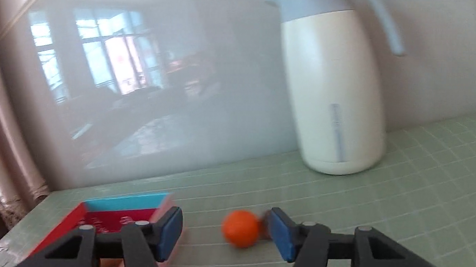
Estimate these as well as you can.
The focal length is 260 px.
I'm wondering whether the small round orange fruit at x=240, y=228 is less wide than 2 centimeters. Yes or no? no
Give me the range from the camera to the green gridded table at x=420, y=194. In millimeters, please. Seen from the camera, the green gridded table at x=420, y=194 lies at a depth of 226 millimeters.
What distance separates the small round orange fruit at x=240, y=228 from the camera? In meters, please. Relative to the camera, the small round orange fruit at x=240, y=228 sits at a depth of 0.244 meters.
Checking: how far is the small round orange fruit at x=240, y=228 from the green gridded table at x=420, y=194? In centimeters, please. Between the small round orange fruit at x=240, y=228 and the green gridded table at x=420, y=194, the distance is 20.8 centimeters.
